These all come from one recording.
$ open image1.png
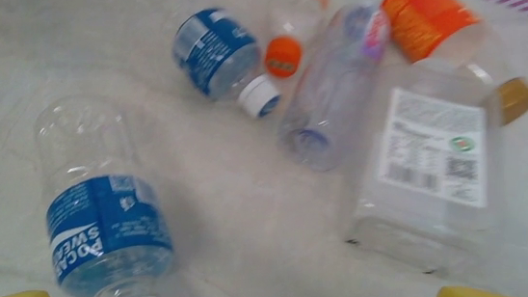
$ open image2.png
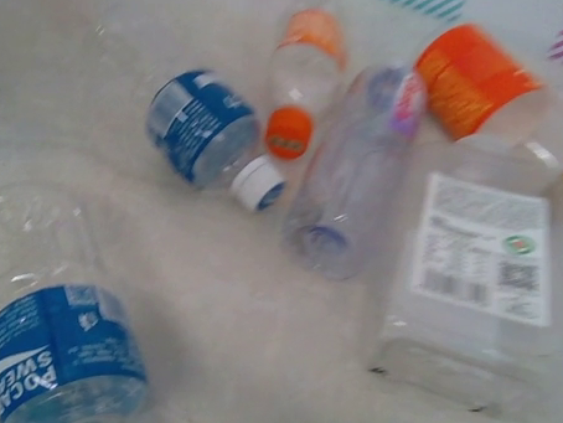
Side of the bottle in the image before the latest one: left.
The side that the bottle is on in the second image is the left.
